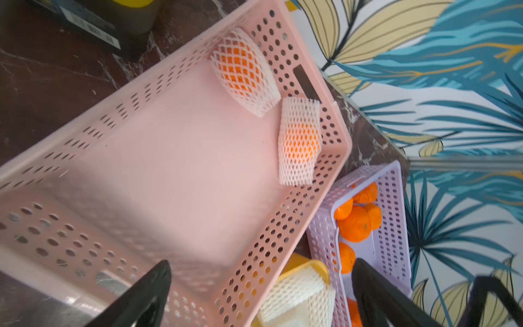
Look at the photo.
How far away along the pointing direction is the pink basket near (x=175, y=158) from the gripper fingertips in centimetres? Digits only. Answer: 15.8
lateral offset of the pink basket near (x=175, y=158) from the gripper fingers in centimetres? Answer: 11.4 left
